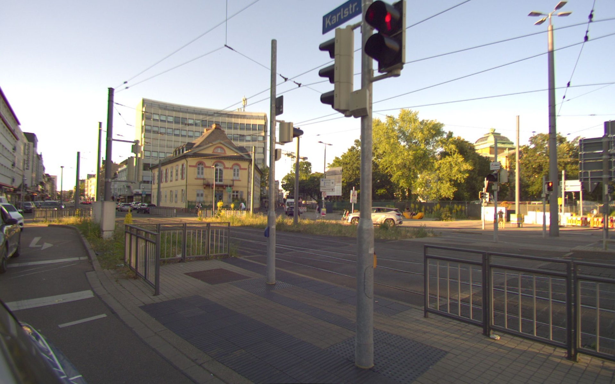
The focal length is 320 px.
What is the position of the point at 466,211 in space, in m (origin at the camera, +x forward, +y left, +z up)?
(45.84, -23.51, -2.90)

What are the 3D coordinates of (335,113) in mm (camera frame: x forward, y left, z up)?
(3084, -320, 728)

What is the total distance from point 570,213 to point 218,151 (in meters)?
50.7

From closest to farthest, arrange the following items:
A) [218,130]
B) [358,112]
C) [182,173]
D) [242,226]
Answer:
[358,112], [242,226], [182,173], [218,130]

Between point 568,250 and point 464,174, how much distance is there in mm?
62983

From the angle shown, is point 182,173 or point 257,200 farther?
point 257,200

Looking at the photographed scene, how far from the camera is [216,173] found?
2246 inches

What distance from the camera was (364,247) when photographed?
40.0 ft

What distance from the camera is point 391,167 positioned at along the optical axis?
2518 inches

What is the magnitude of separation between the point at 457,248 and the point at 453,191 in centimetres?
5271

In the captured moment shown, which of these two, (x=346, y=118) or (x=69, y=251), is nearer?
(x=346, y=118)

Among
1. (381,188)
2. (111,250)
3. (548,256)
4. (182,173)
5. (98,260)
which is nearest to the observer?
(98,260)

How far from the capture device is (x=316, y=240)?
47.4ft

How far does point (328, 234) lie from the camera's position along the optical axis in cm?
1652

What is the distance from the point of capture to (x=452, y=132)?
72206 mm

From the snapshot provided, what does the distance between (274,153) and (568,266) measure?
8803mm

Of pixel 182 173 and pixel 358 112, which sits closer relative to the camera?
pixel 358 112

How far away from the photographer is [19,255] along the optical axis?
912 centimetres

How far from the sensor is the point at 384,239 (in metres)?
15.1

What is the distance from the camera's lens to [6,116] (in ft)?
162

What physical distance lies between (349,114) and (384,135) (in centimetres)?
6247

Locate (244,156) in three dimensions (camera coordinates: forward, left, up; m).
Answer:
(52.95, 9.69, 5.46)

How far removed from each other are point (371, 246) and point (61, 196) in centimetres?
3056
